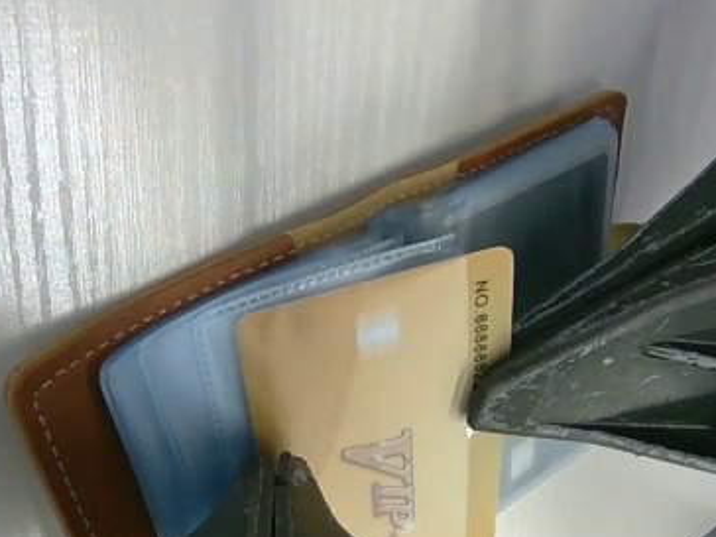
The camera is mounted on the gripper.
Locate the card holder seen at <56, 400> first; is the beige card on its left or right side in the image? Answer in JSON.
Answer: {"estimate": "right"}
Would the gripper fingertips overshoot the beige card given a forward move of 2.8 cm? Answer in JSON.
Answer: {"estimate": true}
